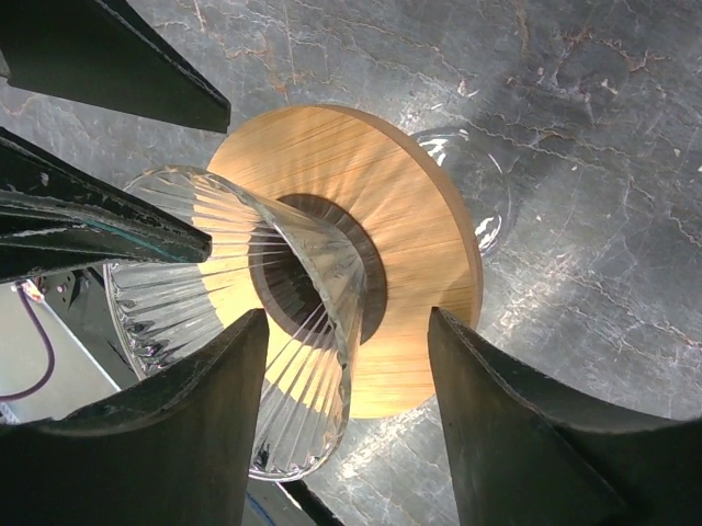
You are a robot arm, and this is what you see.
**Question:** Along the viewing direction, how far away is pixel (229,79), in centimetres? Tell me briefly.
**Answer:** From where the picture was taken, pixel (229,79) is about 35 centimetres away.

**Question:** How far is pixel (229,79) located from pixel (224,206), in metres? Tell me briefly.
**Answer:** The segment joining pixel (229,79) and pixel (224,206) has a length of 0.21 metres.

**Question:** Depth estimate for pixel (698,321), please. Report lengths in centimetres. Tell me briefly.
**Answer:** The estimated depth of pixel (698,321) from the camera is 24 centimetres.

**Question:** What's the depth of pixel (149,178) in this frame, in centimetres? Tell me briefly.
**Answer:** Measured from the camera, pixel (149,178) is 14 centimetres away.

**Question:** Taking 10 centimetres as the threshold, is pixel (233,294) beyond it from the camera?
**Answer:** Yes.

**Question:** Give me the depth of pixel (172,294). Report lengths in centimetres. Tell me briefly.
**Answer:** The distance from the camera to pixel (172,294) is 19 centimetres.

